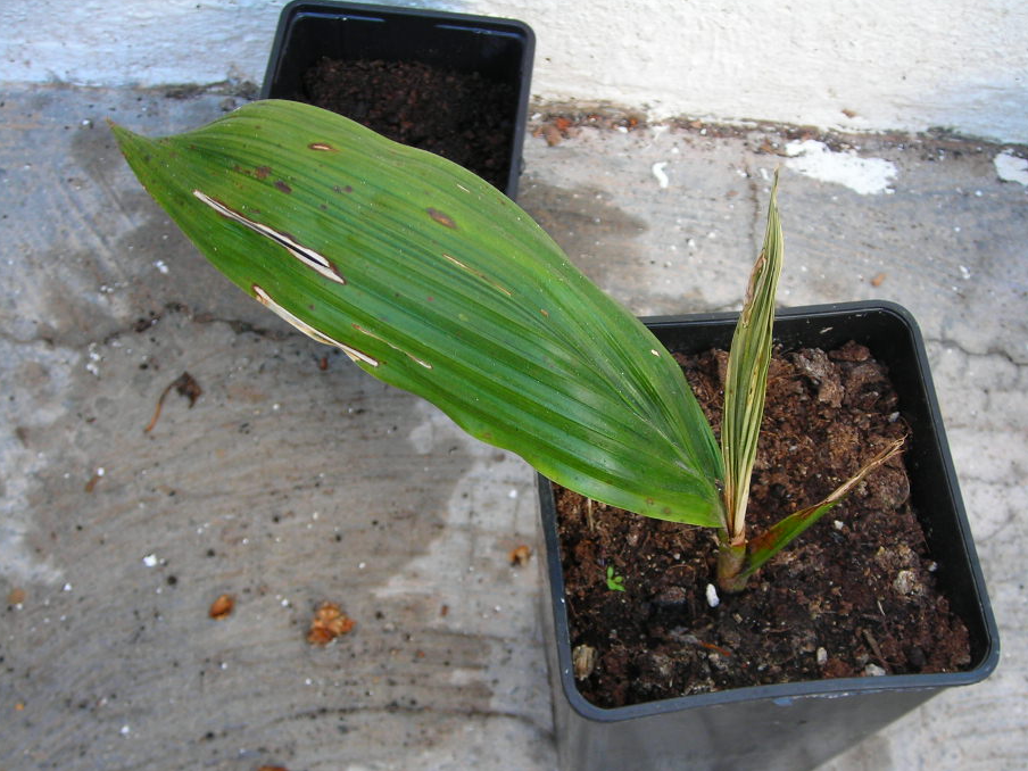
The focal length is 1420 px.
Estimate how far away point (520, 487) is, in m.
0.460
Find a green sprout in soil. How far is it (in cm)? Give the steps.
Position in the image: (474, 316)
Edge pixels: (114, 130), (823, 514)
Size in pixels = √((823 − 114)² + (514 − 130)²) = 806 px
Real size ≈ 17.1 cm
Distance from the camera = focal length × real size ÷ size in pixels = 1420 × 17.1 ÷ 806 = 30.1 cm
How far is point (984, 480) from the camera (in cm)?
46.5
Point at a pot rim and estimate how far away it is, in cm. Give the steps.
Position in the image: (810, 685)
Edge pixels: (593, 720), (946, 440)
Size in pixels = √((946 − 593)² + (720 − 440)²) = 451 px
Real size ≈ 10.4 cm
Distance from the camera = focal length × real size ÷ size in pixels = 1420 × 10.4 ÷ 451 = 32.7 cm
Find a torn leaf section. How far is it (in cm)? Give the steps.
Position in the image: (278, 238)
Edge pixels: (193, 190), (342, 278)
Size in pixels = √((342 − 193)² + (278 − 190)²) = 173 px
Real size ≈ 3.6 cm
Distance from the camera = focal length × real size ÷ size in pixels = 1420 × 3.6 ÷ 173 = 29.5 cm
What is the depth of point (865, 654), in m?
0.351
